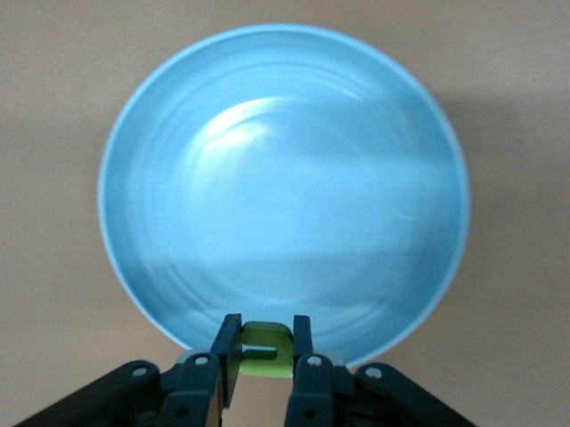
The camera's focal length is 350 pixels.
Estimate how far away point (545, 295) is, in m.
0.22
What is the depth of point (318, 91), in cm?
18.4
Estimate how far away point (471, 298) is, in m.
0.22
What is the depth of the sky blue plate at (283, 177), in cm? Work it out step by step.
Real size ≈ 19.4 cm
Edges: (100, 170), (468, 210)
Size in the image = √((468 - 100)² + (210 - 170)²) = 370 px
Depth = focal length × real size / size in the image = 350 × 19.4 / 370 = 18.4 cm
